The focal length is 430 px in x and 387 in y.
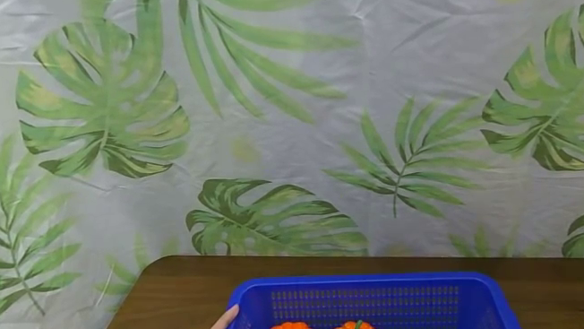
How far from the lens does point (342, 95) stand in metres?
0.554

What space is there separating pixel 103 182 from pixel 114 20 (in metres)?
0.269

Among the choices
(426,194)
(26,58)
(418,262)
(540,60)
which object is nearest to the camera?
(540,60)

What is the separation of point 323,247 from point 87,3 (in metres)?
0.520

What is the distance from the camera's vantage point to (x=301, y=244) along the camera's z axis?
29.62 inches

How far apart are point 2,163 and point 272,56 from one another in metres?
0.335

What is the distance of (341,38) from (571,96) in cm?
30.8

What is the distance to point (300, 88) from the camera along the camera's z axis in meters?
0.558

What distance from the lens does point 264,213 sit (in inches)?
28.00

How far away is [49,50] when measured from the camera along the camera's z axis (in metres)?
0.559

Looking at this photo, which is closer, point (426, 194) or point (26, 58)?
point (26, 58)

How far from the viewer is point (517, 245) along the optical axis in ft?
2.249

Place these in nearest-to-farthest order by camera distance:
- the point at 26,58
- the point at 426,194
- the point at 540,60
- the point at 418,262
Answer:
1. the point at 540,60
2. the point at 26,58
3. the point at 426,194
4. the point at 418,262

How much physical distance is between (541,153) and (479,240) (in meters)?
0.194

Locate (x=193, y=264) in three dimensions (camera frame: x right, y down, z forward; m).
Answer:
(-0.168, 0.190, 0.785)

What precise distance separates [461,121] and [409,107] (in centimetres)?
7.1

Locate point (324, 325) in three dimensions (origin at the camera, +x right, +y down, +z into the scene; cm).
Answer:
(4.5, 24.2, 60.3)

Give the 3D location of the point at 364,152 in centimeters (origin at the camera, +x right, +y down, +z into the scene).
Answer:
(10.3, -1.8, 60.3)

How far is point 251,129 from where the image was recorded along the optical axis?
61.1cm

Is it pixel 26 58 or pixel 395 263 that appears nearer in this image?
pixel 26 58

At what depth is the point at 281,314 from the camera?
60.6 cm

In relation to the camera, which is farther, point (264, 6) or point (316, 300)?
point (316, 300)

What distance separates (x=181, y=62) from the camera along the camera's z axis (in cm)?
57.8
